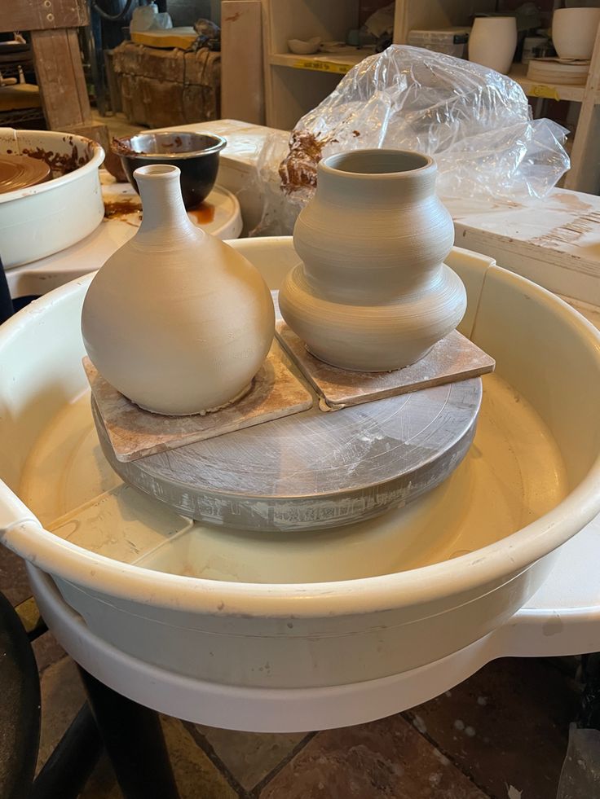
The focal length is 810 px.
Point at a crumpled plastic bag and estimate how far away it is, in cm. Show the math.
Pixel: (421, 123)
Opposite edges: (265, 145), (563, 128)
Apparent span = √((563 − 265)² + (145 − 128)²) = 298 px
True span ≈ 38.3 cm
Distance from the camera = focal length × true span / apparent span = 810 × 38.3 / 298 = 104.1 cm
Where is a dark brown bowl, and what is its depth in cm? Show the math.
Pixel: (175, 155)
Opposite edges: (112, 143), (218, 169)
Apparent span = √((218 − 112)² + (169 − 143)²) = 109 px
True span ≈ 15.6 cm
Distance from the camera = focal length × true span / apparent span = 810 × 15.6 / 109 = 115.9 cm
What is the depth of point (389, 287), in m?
0.716
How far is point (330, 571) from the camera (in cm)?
69.8
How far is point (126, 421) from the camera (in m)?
0.711
